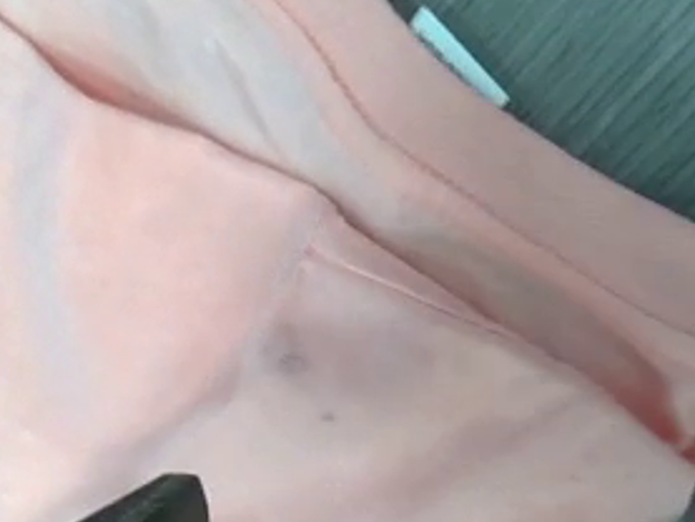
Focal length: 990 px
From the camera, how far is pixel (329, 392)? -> About 8.8 inches
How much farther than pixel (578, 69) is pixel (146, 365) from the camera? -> About 2.2 inches
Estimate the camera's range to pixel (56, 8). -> About 9.7 inches
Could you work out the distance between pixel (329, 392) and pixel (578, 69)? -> About 3.5 inches
